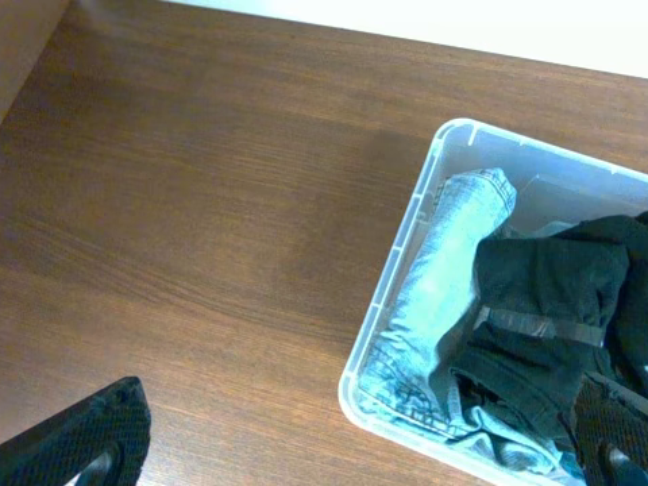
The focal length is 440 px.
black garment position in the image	(608, 317)
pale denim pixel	(438, 292)
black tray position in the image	not in frame
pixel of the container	(396, 257)
